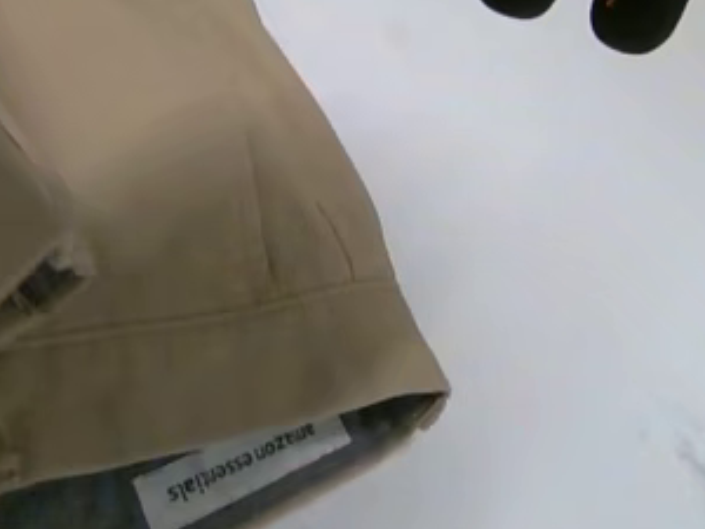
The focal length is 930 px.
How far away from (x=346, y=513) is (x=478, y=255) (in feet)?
0.414

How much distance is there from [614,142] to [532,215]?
9.1cm

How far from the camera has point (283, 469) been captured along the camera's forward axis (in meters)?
0.281

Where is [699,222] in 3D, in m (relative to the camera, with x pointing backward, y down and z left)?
(-0.468, -0.022, -0.170)

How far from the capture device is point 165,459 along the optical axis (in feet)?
0.852

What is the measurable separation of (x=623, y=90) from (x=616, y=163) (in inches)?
2.42

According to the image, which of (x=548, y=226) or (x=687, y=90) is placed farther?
(x=687, y=90)

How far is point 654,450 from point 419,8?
0.220 m

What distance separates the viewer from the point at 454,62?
430mm

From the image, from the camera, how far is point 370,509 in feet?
0.967

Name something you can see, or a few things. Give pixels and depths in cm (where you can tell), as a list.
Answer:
- waistband (177, 384)
- white label (240, 476): 27.2 cm

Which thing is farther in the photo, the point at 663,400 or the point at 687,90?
the point at 687,90

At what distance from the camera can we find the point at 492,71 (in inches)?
17.42

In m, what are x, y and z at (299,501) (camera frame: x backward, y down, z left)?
(-0.281, 0.069, 0.016)

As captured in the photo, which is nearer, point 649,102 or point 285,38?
point 285,38

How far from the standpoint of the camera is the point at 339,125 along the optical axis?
36.9 centimetres

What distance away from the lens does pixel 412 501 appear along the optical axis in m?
0.303

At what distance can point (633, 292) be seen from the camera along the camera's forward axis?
41.2cm
